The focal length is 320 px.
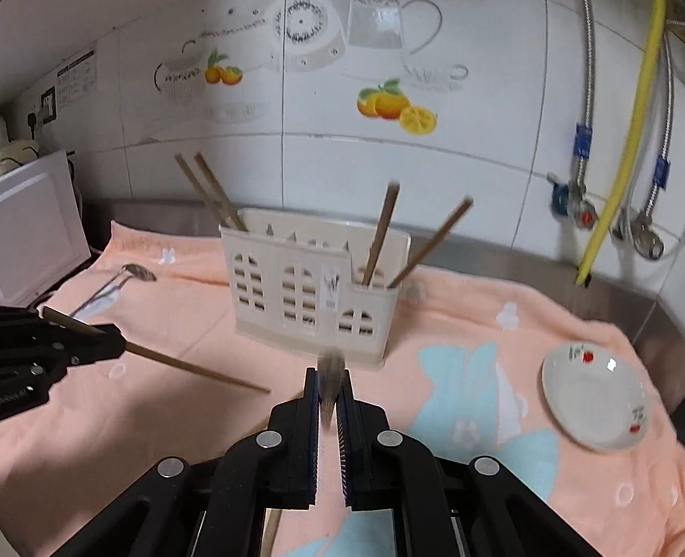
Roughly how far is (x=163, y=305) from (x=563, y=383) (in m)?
0.561

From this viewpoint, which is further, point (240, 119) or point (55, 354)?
point (240, 119)

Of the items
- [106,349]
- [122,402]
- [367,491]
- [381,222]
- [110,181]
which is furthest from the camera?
[110,181]

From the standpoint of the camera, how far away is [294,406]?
3.69 inches

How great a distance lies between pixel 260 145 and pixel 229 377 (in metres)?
0.309

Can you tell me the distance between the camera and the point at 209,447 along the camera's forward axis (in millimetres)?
243

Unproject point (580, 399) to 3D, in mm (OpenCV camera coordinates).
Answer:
(307, 145, 297)

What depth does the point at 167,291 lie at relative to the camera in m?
0.435

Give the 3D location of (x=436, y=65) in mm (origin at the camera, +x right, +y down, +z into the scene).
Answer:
(115, -253, 302)

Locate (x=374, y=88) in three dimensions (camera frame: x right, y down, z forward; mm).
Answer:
(42, -233, 335)

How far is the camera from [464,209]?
0.200 metres

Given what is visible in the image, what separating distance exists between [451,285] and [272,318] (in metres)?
0.234

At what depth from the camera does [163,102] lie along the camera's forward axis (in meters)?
0.392

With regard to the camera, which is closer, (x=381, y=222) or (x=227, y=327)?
(x=381, y=222)

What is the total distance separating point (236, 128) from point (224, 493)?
45.2 centimetres

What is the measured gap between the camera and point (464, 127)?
33.3 cm

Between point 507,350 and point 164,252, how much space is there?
57.4cm

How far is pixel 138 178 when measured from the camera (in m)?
0.478

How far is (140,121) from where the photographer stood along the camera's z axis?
415 mm

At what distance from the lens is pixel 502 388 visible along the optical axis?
32.9 centimetres

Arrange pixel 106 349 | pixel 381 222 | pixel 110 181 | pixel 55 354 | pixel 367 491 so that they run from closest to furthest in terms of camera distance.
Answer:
pixel 367 491 < pixel 55 354 < pixel 106 349 < pixel 381 222 < pixel 110 181

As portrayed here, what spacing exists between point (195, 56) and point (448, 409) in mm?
574

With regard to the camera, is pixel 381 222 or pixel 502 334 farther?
pixel 502 334
